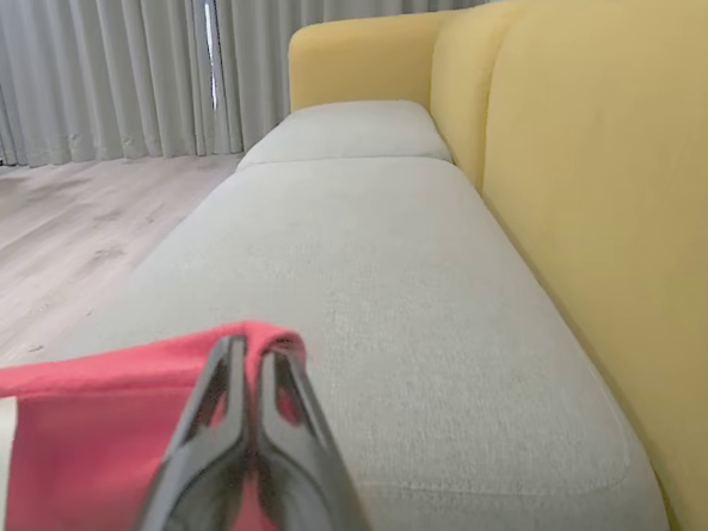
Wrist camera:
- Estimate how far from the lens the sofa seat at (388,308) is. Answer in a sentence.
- Relative to the camera, the sofa seat at (388,308) sits at a depth of 0.607 m.
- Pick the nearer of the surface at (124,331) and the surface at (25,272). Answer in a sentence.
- In the depth comparison of the surface at (124,331) and the surface at (25,272), the closer one is the surface at (124,331).
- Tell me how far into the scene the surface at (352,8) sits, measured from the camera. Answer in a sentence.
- Seen from the camera, the surface at (352,8) lies at a depth of 3.252 m.
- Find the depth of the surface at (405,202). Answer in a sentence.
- The estimated depth of the surface at (405,202) from the camera is 0.995 m.
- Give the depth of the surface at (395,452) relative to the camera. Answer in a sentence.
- Seen from the camera, the surface at (395,452) lies at a depth of 0.427 m.
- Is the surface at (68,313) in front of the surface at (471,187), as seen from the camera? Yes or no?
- no
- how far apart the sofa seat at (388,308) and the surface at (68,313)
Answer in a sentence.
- Going straight from the sofa seat at (388,308) to the surface at (68,313) covers 1.142 m.
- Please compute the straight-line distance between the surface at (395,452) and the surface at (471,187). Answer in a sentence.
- The segment joining the surface at (395,452) and the surface at (471,187) has a length of 0.796 m.
